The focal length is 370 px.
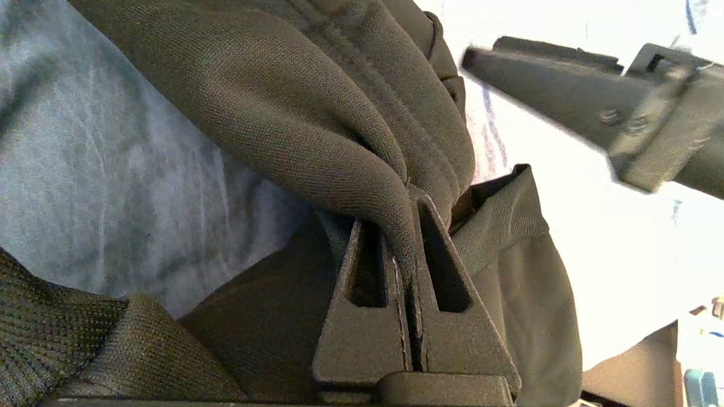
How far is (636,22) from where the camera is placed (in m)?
0.644

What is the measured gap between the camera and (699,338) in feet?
2.948

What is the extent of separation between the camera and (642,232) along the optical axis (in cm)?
61.2

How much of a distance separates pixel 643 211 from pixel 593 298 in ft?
0.677

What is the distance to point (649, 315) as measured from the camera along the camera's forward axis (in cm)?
63.6

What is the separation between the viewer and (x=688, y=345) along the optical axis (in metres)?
0.894

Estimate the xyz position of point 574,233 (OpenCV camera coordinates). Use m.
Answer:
(0.293, 0.037, 0.504)

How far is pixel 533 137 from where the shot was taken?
0.475 metres

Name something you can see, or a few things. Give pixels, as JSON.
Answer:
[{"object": "garment", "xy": [317, 113]}]

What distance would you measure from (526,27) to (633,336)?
0.527 m

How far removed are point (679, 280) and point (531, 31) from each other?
1.871ft

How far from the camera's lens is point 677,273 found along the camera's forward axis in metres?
0.686

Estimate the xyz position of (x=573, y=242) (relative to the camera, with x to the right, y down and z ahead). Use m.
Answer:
(0.292, 0.049, 0.503)

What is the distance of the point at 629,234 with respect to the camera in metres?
0.591

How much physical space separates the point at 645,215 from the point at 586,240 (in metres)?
0.194
